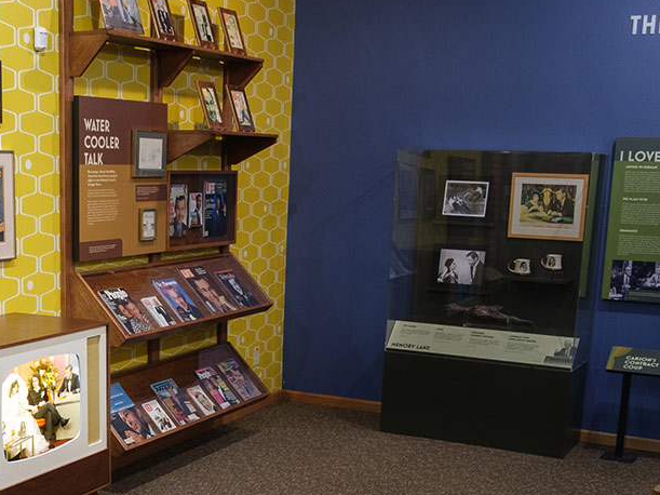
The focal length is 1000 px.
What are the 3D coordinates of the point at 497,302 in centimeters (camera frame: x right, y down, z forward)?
(102, 36, 648)

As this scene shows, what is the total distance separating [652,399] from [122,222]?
349cm

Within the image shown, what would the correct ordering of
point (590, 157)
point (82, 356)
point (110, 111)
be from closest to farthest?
point (82, 356)
point (110, 111)
point (590, 157)

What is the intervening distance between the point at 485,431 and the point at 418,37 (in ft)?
8.64

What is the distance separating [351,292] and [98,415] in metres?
3.02

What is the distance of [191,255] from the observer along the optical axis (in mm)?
6145

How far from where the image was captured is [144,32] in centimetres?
525

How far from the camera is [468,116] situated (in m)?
6.90

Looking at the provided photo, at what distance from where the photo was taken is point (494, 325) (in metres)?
6.48

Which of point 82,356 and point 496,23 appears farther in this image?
point 496,23

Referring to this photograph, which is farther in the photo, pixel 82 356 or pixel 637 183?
pixel 637 183

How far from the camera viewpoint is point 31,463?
13.2 ft

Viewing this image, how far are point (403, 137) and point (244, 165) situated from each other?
1.11 m

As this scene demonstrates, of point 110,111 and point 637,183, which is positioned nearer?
point 110,111

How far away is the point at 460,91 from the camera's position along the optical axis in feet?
22.7

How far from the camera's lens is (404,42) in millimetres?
7011

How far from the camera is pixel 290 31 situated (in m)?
7.26

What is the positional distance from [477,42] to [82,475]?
396 cm

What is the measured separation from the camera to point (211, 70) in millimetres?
6297

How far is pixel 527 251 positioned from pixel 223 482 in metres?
2.42

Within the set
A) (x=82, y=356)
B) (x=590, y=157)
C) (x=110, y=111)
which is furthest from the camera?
(x=590, y=157)

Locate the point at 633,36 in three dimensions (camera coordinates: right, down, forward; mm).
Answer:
(1772, -1236, 6521)

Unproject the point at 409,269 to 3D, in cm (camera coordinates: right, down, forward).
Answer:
(49, 16, 664)
